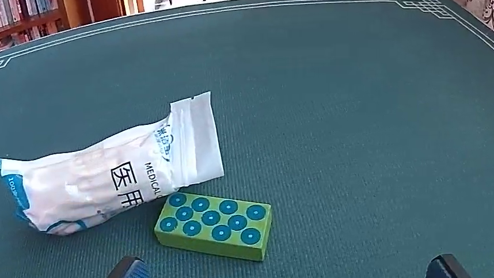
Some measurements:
Question: Drawing a vertical divider line midway between the green toy block @ (x=206, y=224) and the white packet @ (x=65, y=193), which side of it is the white packet @ (x=65, y=193) on, right or left?
Answer: Left.

Question: Printed on a clear overhead transparency and flipped over, which side of the white packet @ (x=65, y=193) would the green toy block @ (x=206, y=224) show up on, left or right?
Answer: Left.

